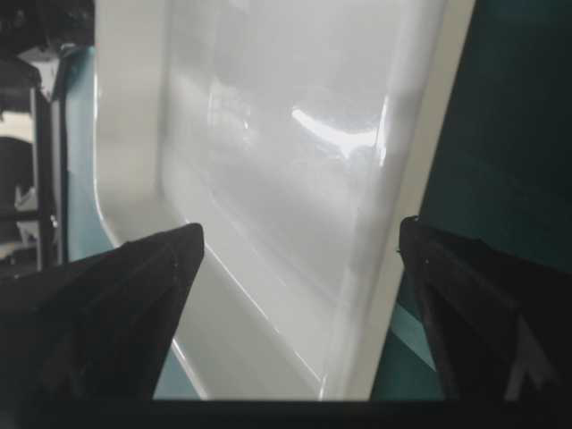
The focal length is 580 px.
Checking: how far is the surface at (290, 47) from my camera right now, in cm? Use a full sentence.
Looking through the camera, the surface at (290, 47) is about 24.2 cm away.

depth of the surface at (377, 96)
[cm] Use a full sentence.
From the viewpoint of this photo, the surface at (377, 96) is 20.0 cm away.

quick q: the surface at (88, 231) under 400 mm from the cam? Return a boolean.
false

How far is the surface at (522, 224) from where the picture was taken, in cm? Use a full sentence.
The distance from the camera to the surface at (522, 224) is 15.7 cm.

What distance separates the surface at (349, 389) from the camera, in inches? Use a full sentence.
Looking through the camera, the surface at (349, 389) is about 7.1 in away.

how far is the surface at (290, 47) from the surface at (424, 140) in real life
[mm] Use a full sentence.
Going straight from the surface at (424, 140) to the surface at (290, 47) covers 98 mm.

